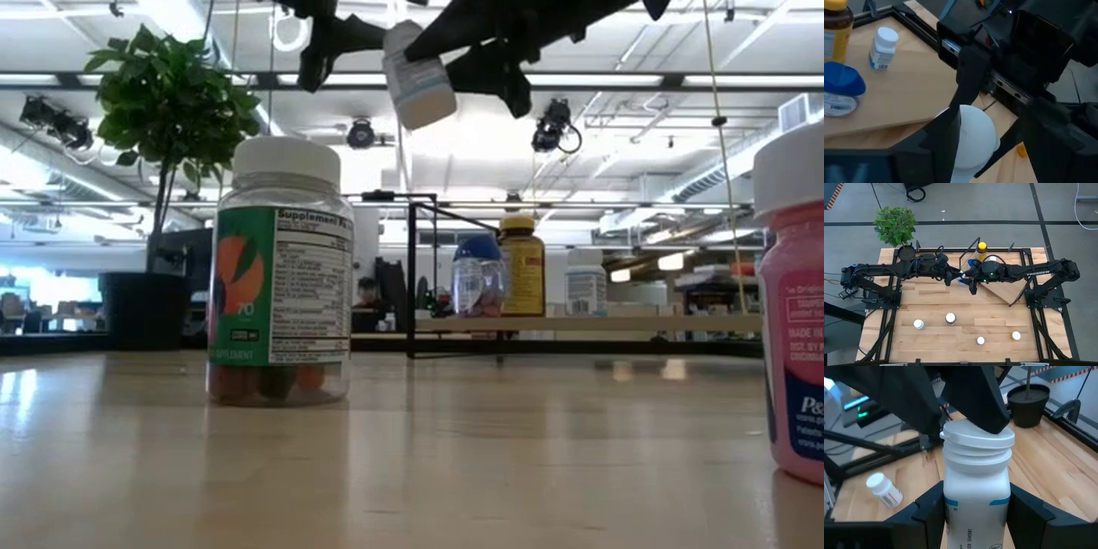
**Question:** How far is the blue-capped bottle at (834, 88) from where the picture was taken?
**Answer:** 23.7 cm

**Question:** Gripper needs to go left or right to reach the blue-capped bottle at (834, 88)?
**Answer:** left

